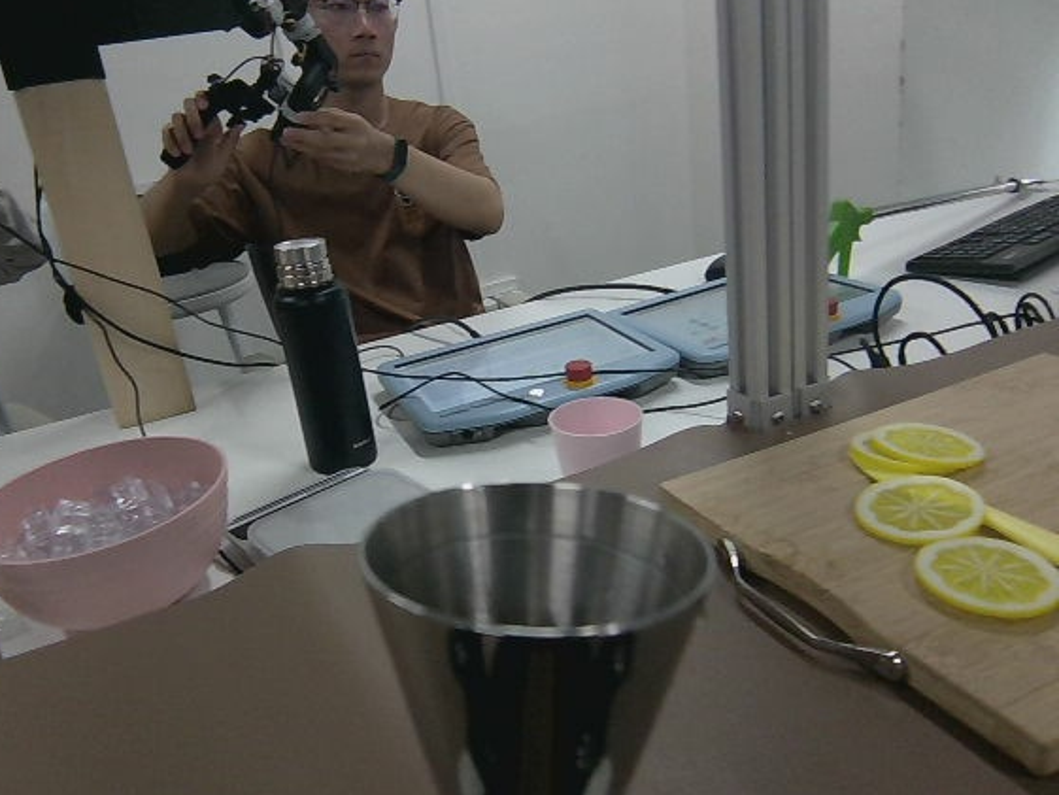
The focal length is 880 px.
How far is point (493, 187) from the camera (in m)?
1.41
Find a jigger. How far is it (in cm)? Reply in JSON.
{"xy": [537, 603], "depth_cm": 19.3}
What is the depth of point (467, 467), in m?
0.83
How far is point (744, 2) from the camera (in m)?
0.51
